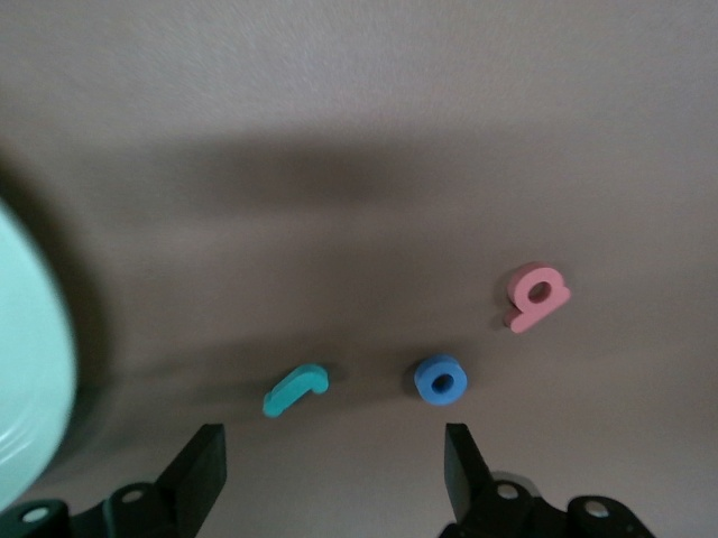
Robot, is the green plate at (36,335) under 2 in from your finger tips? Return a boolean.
false
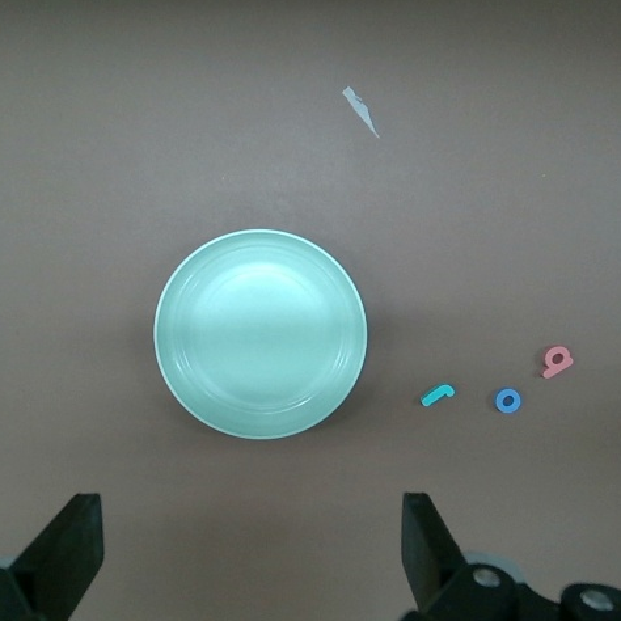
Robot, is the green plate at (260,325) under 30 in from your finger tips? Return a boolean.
true
